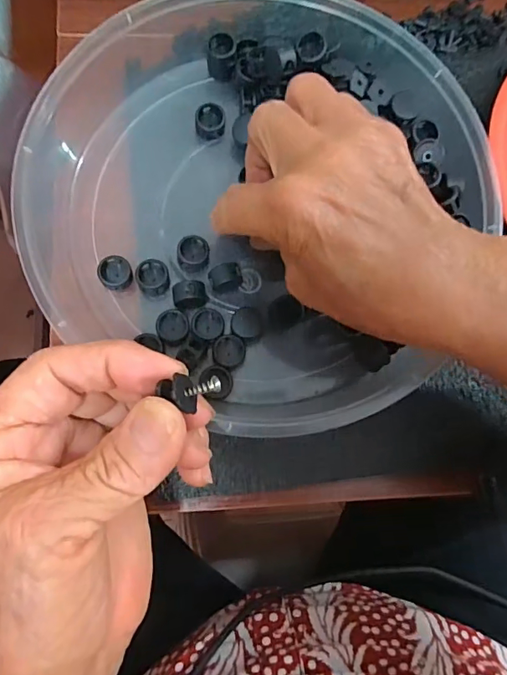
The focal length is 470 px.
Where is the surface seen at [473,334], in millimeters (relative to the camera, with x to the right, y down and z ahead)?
(79, -1, 170)

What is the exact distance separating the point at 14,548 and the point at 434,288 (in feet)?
0.519

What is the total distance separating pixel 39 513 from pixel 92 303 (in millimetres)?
137

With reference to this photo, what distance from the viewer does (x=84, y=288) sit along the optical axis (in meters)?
0.252

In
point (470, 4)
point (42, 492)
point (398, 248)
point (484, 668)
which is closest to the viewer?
point (42, 492)

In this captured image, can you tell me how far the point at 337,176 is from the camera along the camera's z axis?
172 millimetres

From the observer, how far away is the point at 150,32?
0.301 m

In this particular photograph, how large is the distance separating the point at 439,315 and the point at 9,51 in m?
0.309

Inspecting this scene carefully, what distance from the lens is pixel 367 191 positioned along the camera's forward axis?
0.572 ft

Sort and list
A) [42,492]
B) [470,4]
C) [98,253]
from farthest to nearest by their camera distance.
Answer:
[470,4]
[98,253]
[42,492]

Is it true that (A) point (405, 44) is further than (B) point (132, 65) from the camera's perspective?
No

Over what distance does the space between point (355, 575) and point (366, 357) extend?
0.830ft

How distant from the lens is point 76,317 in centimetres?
24.7

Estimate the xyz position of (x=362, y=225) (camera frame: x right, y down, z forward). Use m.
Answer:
(0.039, -0.040, 0.171)

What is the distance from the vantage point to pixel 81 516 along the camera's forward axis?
0.454 feet

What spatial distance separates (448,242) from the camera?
17.5cm

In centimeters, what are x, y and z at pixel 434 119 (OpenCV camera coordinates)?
(9.9, -11.9, 26.1)

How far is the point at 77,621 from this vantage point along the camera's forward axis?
139 mm

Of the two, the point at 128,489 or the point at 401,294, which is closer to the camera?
the point at 128,489

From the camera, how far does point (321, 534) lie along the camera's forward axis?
0.447 metres

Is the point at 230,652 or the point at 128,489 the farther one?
the point at 230,652

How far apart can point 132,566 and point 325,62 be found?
0.260m

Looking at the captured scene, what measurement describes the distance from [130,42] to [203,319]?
0.618ft
